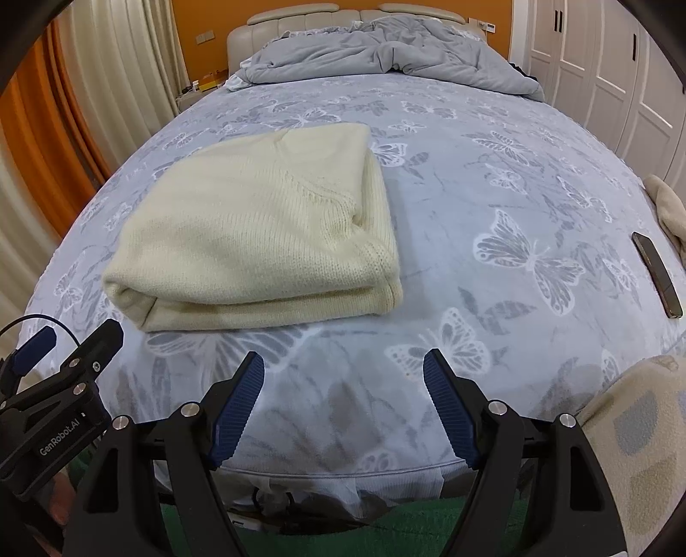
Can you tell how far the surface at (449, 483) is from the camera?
I'd say 4.9 inches.

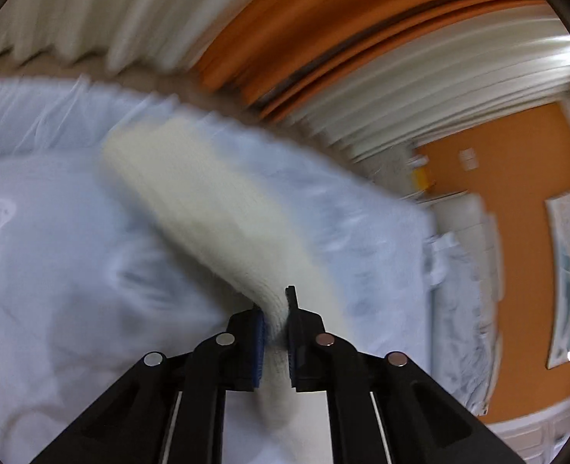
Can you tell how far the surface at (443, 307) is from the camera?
I'd say 26.3 inches.

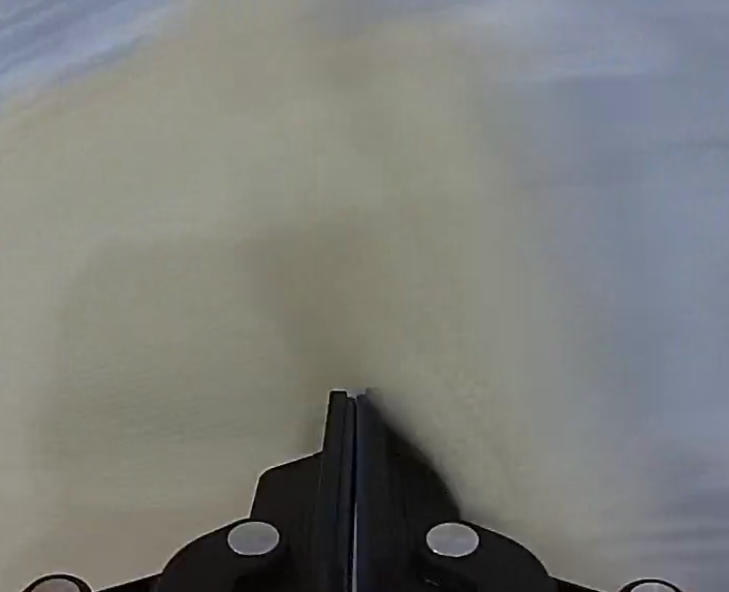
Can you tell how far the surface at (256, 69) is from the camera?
I'd say 8.2 inches.

